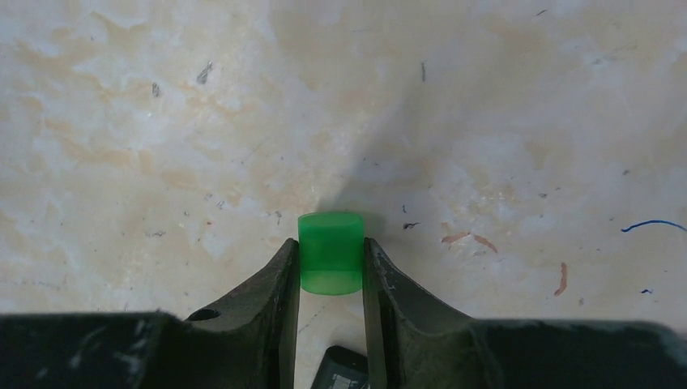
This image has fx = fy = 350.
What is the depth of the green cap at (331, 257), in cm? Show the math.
Actual size ≈ 3.2 cm
Endpoints: (331, 212), (331, 294)
Size in pixels = 294 - 212 = 82 px
Depth = focal length × actual size / size in pixels = 350 × 3.2 / 82 = 13.7 cm
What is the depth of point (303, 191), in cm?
15.3
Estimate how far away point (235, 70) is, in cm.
14.6
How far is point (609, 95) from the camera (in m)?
0.124
